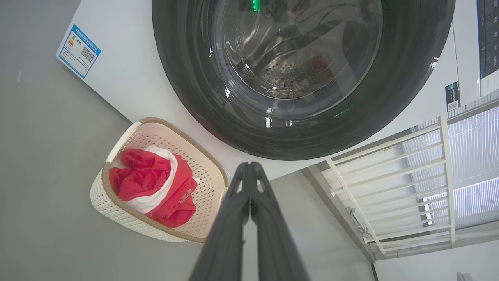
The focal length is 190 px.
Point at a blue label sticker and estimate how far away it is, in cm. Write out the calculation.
Pixel: (80, 52)
Edges: (65, 40), (93, 63)
Span in pixels = √((93 - 65)² + (63 - 40)²) = 36 px
Real span ≈ 7.2 cm
Depth = focal length × real span / span in pixels = 190 × 7.2 / 36 = 38.0 cm
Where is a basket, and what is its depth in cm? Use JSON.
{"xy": [151, 132], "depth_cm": 45.3}
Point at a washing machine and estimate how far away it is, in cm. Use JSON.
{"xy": [290, 80], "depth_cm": 41.9}
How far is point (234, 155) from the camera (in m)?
0.53
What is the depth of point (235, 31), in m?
0.38
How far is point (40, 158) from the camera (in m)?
0.35
